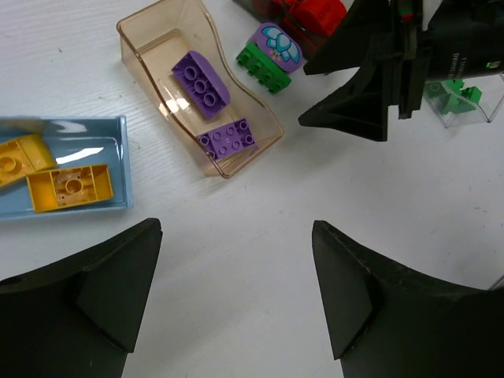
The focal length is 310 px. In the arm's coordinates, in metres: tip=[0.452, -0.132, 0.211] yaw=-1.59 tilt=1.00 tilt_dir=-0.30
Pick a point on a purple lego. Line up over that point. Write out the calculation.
Purple lego: pixel (194, 74)
Spot straight below the gripper: (168, 216)
Gap right in the image: about 0.020 m
Gap up in the image: about 0.148 m
Image right, in the arm's axes = (cos(yaw), sin(yaw)) = (cos(-1.59), sin(-1.59)) = (-0.019, -1.000)
Image up, in the arm's axes = (-sin(yaw), cos(yaw)) = (1.000, -0.019)
Move = gap right * image right + gap up * image up = 0.020 * (-0.019, -1.000) + 0.148 * (1.000, -0.019) = (0.148, -0.023) m
Goal = tip + move = (0.452, -0.132) + (0.148, -0.023) = (0.600, -0.155) m
Distance to move = sqrt(0.148^2 + (-0.023)^2) = 0.150 m
Lined up already (within 0.02 m)? 0.150 >= 0.02, so no
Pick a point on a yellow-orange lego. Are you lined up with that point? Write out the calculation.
Yellow-orange lego: pixel (57, 189)
Spot straight below the gripper: (168, 216)
Gap right in the image: about -0.098 m
Gap up in the image: about 0.024 m
Image right, in the arm's axes = (cos(yaw), sin(yaw)) = (cos(-1.59), sin(-1.59)) = (-0.019, -1.000)
Image up, in the arm's axes = (-sin(yaw), cos(yaw)) = (1.000, -0.019)
Move = gap right * image right + gap up * image up = -0.098 * (-0.019, -1.000) + 0.024 * (1.000, -0.019) = (0.026, 0.098) m
Goal = tip + move = (0.452, -0.132) + (0.026, 0.098) = (0.478, -0.034) m
Distance to move = sqrt(0.026^2 + 0.098^2) = 0.101 m
Lined up (within 0.02 m)? 0.101 >= 0.02, so no
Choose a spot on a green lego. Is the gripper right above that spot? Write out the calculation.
Green lego: pixel (261, 67)
Spot straight below the gripper: (168, 216)
Gap right in the image: about 0.095 m
Gap up in the image: about 0.167 m
Image right, in the arm's axes = (cos(yaw), sin(yaw)) = (cos(-1.59), sin(-1.59)) = (-0.019, -1.000)
Image up, in the arm's axes = (-sin(yaw), cos(yaw)) = (1.000, -0.019)
Move = gap right * image right + gap up * image up = 0.095 * (-0.019, -1.000) + 0.167 * (1.000, -0.019) = (0.165, -0.098) m
Goal = tip + move = (0.452, -0.132) + (0.165, -0.098) = (0.617, -0.230) m
Distance to move = sqrt(0.165^2 + (-0.098)^2) = 0.192 m
Lined up (within 0.02 m)? 0.192 >= 0.02, so no
